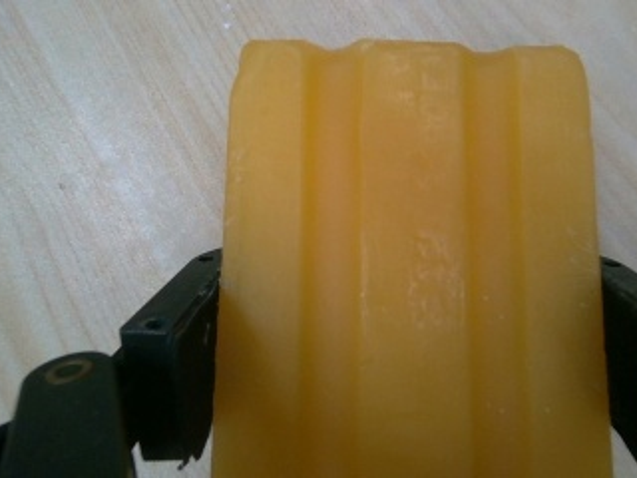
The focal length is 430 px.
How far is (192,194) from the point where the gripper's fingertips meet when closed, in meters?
0.055

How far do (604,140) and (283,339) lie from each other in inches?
3.98

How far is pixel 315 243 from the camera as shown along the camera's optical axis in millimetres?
79

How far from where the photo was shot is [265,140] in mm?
82

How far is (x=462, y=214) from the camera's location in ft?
0.252

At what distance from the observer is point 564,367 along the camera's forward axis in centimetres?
7.2

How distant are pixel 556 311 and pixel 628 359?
0.014 meters

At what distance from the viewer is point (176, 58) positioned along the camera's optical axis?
0.393 ft

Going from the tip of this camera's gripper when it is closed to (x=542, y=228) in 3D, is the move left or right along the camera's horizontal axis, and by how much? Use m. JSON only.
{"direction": "right", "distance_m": 0.022}

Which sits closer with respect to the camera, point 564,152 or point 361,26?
point 564,152

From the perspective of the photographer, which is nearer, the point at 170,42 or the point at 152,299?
the point at 152,299

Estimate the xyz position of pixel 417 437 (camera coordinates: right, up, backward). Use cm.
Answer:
(1.7, -3.4, -7.2)

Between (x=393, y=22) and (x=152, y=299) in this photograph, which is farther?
(x=393, y=22)

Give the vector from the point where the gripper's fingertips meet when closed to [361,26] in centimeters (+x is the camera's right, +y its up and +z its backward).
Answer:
(-0.7, 6.5, -0.6)

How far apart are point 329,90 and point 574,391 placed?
0.231ft

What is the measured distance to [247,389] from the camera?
7.7 cm

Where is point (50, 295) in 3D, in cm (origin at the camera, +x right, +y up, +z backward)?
(-6.7, -1.4, -11.5)

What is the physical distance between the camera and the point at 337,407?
7.5cm

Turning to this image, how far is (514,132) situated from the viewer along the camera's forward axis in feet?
0.257

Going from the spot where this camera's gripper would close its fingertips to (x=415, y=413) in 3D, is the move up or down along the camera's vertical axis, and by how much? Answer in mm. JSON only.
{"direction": "down", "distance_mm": 23}

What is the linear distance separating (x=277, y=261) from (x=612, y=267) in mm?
64

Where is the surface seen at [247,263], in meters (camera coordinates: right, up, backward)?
(-0.012, -0.004, -0.079)

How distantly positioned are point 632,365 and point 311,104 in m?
0.073

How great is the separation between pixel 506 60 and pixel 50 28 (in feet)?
0.388

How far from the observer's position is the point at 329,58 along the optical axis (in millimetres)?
84
